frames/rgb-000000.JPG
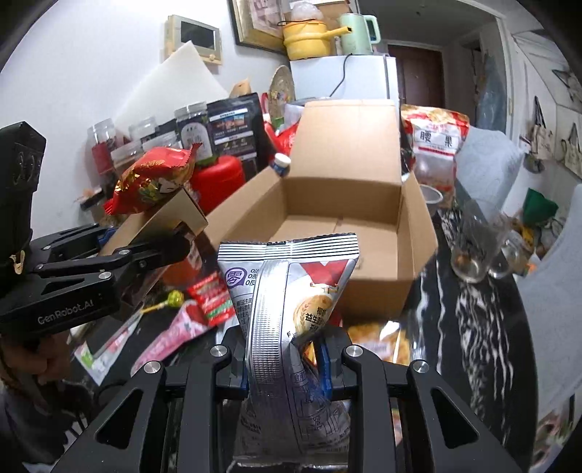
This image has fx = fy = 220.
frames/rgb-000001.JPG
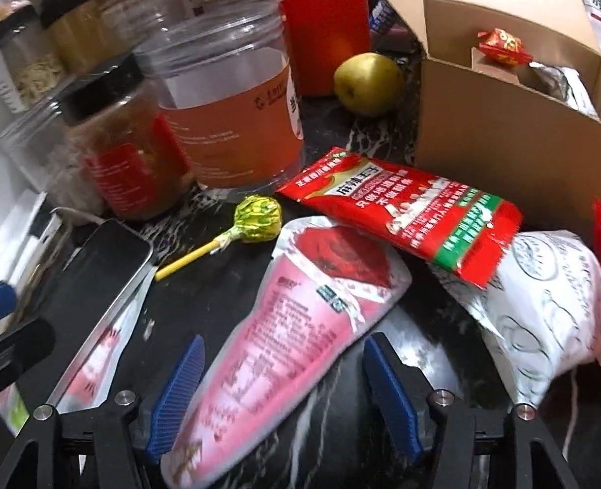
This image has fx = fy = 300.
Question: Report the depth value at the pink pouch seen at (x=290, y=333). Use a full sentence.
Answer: The camera sees the pink pouch seen at (x=290, y=333) at a depth of 12.7 centimetres.

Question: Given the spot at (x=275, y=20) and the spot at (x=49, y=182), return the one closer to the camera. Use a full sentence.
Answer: In the comparison between the spot at (x=275, y=20) and the spot at (x=49, y=182), the closer to the camera is the spot at (x=275, y=20).

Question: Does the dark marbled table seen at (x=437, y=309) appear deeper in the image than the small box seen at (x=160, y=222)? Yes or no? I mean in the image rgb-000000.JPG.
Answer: Yes

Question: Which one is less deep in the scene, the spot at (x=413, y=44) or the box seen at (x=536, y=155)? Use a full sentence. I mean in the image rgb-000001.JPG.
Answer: Comparing how far the spot at (x=413, y=44) and the box seen at (x=536, y=155) are from the camera, the nearer is the box seen at (x=536, y=155).

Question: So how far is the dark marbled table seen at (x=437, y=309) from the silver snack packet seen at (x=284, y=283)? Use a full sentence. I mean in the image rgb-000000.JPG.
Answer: The straight-line distance between the dark marbled table seen at (x=437, y=309) and the silver snack packet seen at (x=284, y=283) is 26.8 centimetres.

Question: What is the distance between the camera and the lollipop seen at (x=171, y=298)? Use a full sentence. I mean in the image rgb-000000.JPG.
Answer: The lollipop seen at (x=171, y=298) is at a depth of 30.4 centimetres.

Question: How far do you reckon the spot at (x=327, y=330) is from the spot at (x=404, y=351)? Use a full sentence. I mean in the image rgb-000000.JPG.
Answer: The distance of the spot at (x=327, y=330) from the spot at (x=404, y=351) is about 14.7 centimetres.

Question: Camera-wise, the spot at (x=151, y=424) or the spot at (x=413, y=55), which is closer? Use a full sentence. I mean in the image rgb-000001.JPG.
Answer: Looking at the spot at (x=151, y=424) and the spot at (x=413, y=55), what sits nearer the lens is the spot at (x=151, y=424).

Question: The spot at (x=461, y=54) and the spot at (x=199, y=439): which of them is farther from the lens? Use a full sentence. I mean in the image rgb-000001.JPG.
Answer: Between the spot at (x=461, y=54) and the spot at (x=199, y=439), the one lying at greater depth is the spot at (x=461, y=54).

